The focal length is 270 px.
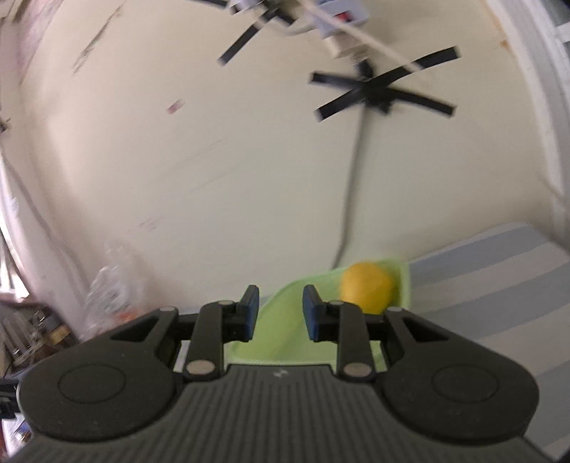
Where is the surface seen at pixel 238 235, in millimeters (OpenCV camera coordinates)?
(-78, 9, 495)

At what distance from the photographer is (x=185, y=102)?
428mm

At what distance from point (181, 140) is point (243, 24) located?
24.4 centimetres

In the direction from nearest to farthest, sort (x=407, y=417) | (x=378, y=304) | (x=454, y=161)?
1. (x=407, y=417)
2. (x=378, y=304)
3. (x=454, y=161)

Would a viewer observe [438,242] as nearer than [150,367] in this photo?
No

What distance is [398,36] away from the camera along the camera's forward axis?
0.281m

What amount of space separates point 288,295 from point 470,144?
34.7cm

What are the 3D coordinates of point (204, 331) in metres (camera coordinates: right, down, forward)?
(-0.023, 0.031, 0.075)

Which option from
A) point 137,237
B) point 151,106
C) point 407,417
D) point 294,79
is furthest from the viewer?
point 137,237

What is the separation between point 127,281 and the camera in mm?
593

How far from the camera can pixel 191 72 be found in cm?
40.3

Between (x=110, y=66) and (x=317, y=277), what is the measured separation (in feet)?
2.133

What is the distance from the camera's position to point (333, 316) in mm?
101

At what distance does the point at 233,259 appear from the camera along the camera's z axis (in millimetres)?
518

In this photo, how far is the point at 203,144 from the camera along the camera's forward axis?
44.8 cm

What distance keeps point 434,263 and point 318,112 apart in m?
0.272

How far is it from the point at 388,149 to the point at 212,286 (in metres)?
0.446

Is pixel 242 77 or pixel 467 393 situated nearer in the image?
pixel 467 393

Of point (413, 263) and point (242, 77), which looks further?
point (242, 77)

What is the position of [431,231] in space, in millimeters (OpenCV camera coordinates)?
(241, 2, 373)

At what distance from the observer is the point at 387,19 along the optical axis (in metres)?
0.274

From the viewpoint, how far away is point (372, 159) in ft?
1.205

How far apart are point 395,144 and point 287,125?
16.8 centimetres
